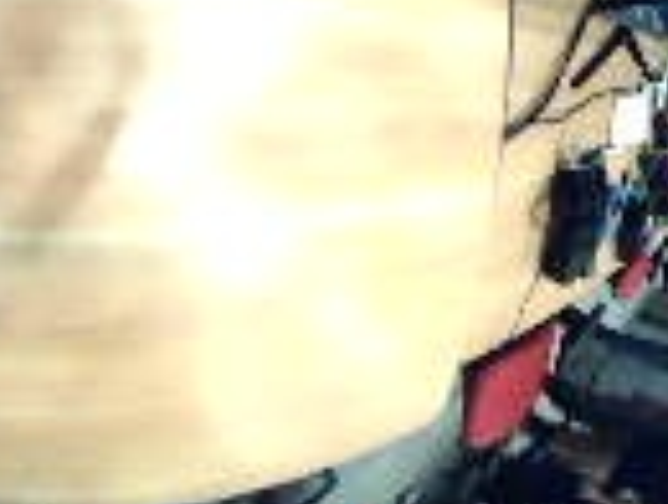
| d(the surface at (598, 59), the surface at (526, 90)) | 22.5 centimetres. |
| the surface at (249, 306) observed depth | 31.0 centimetres. |
| camera-to-surface at (84, 64) distance | 18.0 centimetres. |
| less depth (the surface at (598, 59) vs the surface at (48, 110)) | The surface at (48, 110). |
